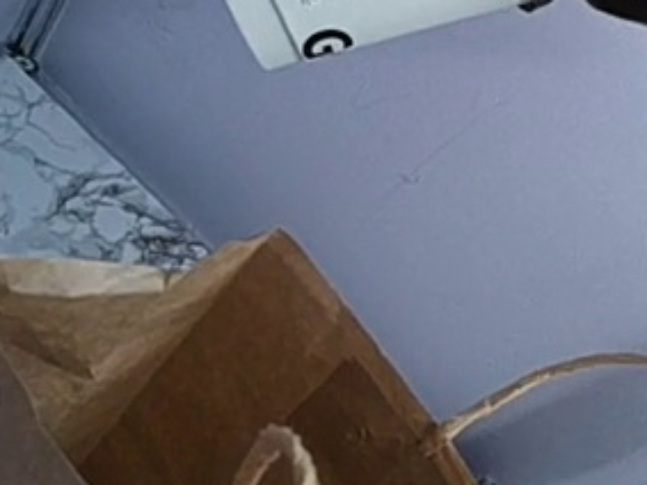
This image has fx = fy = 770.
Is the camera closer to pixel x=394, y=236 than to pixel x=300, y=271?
No
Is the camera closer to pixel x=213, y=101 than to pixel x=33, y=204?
No
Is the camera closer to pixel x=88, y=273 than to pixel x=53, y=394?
Yes
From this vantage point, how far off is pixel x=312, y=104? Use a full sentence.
From the lens, pixel x=312, y=104 is about 75.8 cm away.
